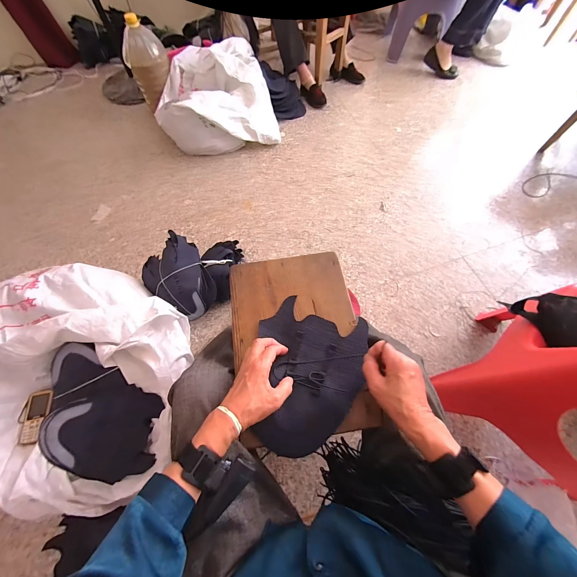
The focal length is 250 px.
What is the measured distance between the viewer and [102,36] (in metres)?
1.53

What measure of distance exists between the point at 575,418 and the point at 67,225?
192.5 cm

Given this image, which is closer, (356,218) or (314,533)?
(314,533)

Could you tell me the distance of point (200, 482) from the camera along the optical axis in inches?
11.14

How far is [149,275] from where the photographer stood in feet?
2.77

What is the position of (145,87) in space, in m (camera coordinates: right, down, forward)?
(-0.716, -1.006, 1.259)

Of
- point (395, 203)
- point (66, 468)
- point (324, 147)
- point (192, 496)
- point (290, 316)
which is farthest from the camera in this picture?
point (324, 147)

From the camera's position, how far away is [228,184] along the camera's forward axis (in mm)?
1188

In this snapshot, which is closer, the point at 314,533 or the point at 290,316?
the point at 314,533

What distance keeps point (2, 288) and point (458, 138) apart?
6.721ft

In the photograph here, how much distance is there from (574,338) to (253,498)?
662 mm

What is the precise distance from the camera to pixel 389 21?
176.9cm

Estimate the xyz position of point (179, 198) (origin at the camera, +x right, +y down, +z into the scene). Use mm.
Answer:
(-500, -414, 1153)

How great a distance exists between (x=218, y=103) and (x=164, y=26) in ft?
3.87

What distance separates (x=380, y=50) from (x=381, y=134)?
978mm

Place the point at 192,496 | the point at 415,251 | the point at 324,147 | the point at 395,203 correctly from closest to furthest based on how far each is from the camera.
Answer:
the point at 192,496, the point at 415,251, the point at 395,203, the point at 324,147

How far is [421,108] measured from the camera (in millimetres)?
1420

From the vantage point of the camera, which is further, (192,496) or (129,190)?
(129,190)

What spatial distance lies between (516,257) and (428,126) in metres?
0.84

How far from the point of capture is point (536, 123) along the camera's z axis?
1247 millimetres

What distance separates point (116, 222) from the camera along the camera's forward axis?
107.2 cm

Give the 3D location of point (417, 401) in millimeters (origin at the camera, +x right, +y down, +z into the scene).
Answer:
(169, 148, 330)

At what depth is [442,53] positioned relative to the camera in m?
1.51
